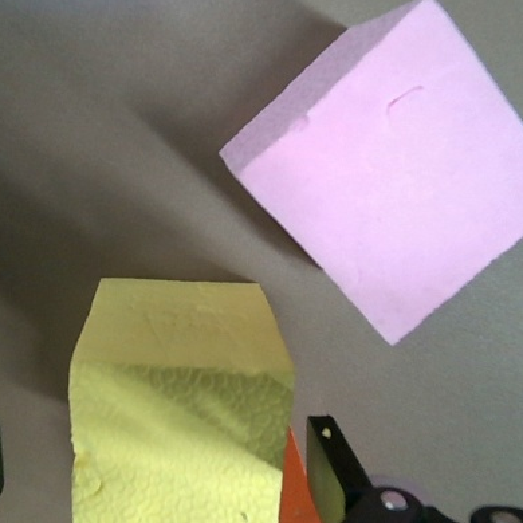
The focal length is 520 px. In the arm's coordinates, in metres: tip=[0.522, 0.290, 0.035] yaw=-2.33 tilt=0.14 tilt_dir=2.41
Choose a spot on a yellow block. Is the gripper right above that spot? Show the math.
Yellow block: pixel (181, 368)
Where the gripper would land: (155, 424)
Gap right in the picture ≈ 0.008 m
Gap up in the picture ≈ 0.031 m
Picture right, in the arm's axes = (cos(yaw), sin(yaw)) = (cos(-2.33), sin(-2.33)) = (-0.688, -0.725)
Picture up, in the arm's axes = (-sin(yaw), cos(yaw)) = (0.725, -0.688)
Move = gap right × picture right + gap up × picture up = 0.008 × (-0.688, -0.725) + 0.031 × (0.725, -0.688) = (0.017, -0.027) m
New position = tip + move = (0.522, 0.290) + (0.017, -0.027) = (0.539, 0.263) m
Length of the move = √(0.017² + (-0.027)²) = 0.032 m
Lined up (within 0.02 m)? 0.032 ≥ 0.02, so no
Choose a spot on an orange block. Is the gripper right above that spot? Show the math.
Orange block: pixel (298, 515)
Where the gripper would land: (155, 424)
Gap right in the picture ≈ 0.044 m
Gap up in the picture ≈ -0.027 m
Picture right, in the arm's axes = (cos(yaw), sin(yaw)) = (cos(-2.33), sin(-2.33)) = (-0.688, -0.725)
Picture up, in the arm's axes = (-sin(yaw), cos(yaw)) = (0.725, -0.688)
Move = gap right × picture right + gap up × picture up = 0.044 × (-0.688, -0.725) + (-0.027) × (0.725, -0.688) = (-0.050, -0.013) m
New position = tip + move = (0.522, 0.290) + (-0.050, -0.013) = (0.472, 0.277) m
Length of the move = √((-0.050)² + (-0.013)²) = 0.052 m
Lined up (within 0.02 m)? 0.052 ≥ 0.02, so no
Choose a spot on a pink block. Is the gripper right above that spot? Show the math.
Pink block: pixel (393, 158)
Where the gripper would land: (155, 424)
Gap right in the picture ≈ 0.060 m
Gap up in the picture ≈ 0.085 m
Picture right, in the arm's axes = (cos(yaw), sin(yaw)) = (cos(-2.33), sin(-2.33)) = (-0.688, -0.725)
Picture up, in the arm's axes = (-sin(yaw), cos(yaw)) = (0.725, -0.688)
Move = gap right × picture right + gap up × picture up = 0.060 × (-0.688, -0.725) + 0.085 × (0.725, -0.688) = (0.020, -0.102) m
New position = tip + move = (0.522, 0.290) + (0.020, -0.102) = (0.542, 0.188) m
Length of the move = √(0.020² + (-0.102)²) = 0.104 m
Lined up (within 0.02 m)? 0.104 ≥ 0.02, so no
